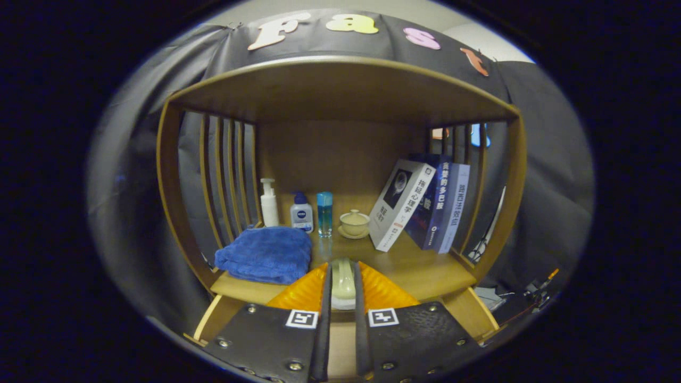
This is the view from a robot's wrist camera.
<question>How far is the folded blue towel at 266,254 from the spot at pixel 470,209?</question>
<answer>42.8 centimetres</answer>
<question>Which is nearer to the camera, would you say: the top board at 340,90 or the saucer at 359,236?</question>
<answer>the top board</answer>
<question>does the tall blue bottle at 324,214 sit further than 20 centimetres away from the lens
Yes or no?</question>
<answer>yes</answer>
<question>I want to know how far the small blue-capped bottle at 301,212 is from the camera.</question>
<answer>45.4 centimetres</answer>
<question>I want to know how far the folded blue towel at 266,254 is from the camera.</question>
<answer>27.7 centimetres</answer>
